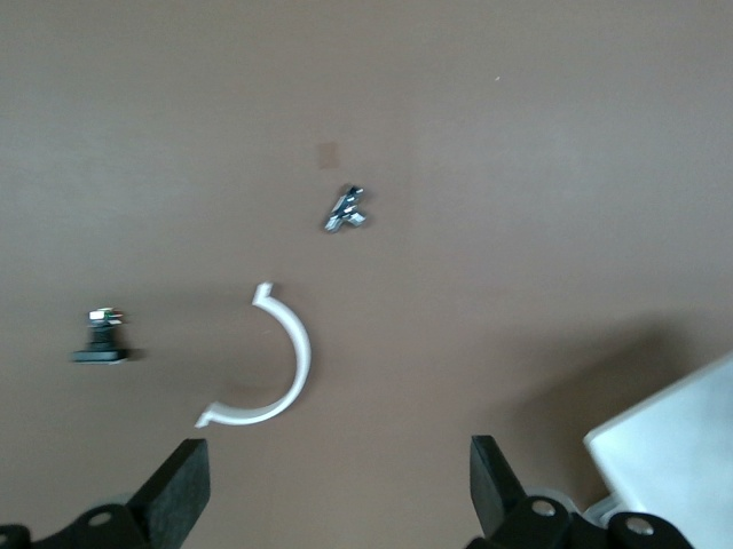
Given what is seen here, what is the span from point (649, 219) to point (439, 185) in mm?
264

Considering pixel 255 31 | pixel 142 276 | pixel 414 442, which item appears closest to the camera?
pixel 255 31

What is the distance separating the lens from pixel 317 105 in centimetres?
51.4

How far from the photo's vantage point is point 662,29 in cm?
51.1

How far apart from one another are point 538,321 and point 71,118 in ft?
1.997

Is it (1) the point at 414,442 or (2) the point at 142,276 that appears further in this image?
(1) the point at 414,442

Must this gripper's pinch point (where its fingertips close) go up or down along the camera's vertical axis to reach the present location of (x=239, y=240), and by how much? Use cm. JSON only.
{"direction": "up", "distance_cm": 10.9}

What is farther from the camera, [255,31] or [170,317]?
[170,317]

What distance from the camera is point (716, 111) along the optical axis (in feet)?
1.720

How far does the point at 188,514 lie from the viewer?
0.438 feet

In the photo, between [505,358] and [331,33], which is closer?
[331,33]

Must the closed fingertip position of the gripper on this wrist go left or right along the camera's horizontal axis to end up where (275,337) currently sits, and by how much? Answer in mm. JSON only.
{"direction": "left", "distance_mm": 107}

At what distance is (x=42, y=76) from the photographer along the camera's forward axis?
0.503m

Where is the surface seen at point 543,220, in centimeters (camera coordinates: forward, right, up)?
(53.8, 21.1, 7.2)

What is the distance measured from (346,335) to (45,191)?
1.302 feet

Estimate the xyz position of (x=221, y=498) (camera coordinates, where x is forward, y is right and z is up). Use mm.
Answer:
(576, -194, -286)

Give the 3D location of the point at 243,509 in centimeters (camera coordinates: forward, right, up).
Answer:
(57.9, -16.7, -30.3)

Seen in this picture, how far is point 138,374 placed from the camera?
1.813ft

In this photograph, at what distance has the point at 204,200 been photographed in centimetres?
52.6

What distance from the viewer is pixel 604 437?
410mm

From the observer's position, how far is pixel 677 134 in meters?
0.527

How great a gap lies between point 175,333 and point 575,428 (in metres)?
0.524

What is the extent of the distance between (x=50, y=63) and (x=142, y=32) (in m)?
0.111

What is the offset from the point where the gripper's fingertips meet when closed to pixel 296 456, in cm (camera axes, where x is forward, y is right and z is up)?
(40.7, -8.5, -16.7)

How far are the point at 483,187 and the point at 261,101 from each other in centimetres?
27.9

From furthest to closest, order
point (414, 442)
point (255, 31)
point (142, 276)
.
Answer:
point (414, 442)
point (142, 276)
point (255, 31)

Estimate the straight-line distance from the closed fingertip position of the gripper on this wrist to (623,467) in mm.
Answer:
380
